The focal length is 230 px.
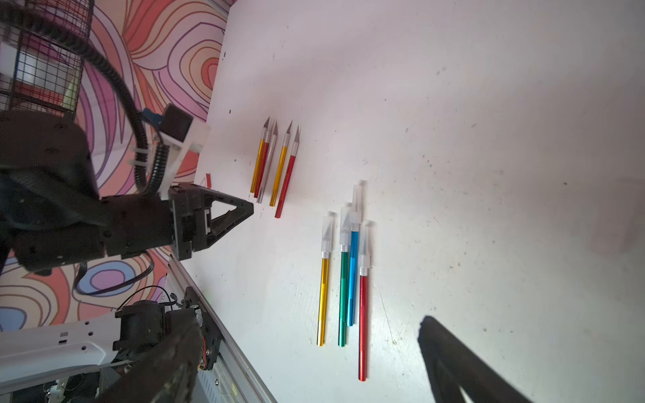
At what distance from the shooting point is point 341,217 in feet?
0.897

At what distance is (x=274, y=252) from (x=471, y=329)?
10.10 inches

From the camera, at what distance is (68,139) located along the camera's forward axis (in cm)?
16.7

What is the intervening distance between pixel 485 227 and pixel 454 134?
7.9 centimetres

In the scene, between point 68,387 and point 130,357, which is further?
point 68,387

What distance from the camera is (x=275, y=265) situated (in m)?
0.348

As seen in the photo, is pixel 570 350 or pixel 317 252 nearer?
pixel 570 350

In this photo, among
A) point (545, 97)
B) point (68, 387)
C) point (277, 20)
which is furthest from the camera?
point (68, 387)

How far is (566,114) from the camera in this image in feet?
0.506

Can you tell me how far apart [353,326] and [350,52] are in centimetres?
31.8

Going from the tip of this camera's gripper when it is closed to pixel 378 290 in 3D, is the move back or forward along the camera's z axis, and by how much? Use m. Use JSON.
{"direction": "forward", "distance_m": 0.135}

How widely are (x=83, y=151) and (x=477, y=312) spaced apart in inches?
12.56

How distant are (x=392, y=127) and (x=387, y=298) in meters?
0.166

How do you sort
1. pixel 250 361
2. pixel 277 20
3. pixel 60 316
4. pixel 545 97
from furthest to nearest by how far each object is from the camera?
pixel 60 316 > pixel 277 20 > pixel 250 361 > pixel 545 97

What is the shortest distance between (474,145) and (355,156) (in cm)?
11.8

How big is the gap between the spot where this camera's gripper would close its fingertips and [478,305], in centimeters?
15.1

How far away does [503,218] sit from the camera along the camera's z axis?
17.0 centimetres

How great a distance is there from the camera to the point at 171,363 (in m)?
0.069

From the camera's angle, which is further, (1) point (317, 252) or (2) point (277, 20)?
(2) point (277, 20)

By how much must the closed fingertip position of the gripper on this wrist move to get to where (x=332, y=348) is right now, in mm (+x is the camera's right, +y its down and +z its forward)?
(24, 106, 162)

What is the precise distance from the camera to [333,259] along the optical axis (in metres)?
0.274

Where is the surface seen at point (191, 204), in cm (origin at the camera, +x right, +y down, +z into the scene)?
(-12.9, 0.3, 24.3)

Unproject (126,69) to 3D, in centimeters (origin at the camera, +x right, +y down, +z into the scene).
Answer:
(-47.4, -31.4, 57.7)

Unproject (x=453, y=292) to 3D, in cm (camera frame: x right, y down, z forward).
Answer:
(11.7, 7.0, 18.5)

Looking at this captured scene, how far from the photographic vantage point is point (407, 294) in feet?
0.687

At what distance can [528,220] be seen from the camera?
160mm

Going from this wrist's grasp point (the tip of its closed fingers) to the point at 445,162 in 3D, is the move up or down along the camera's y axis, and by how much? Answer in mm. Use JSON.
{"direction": "up", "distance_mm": 83}
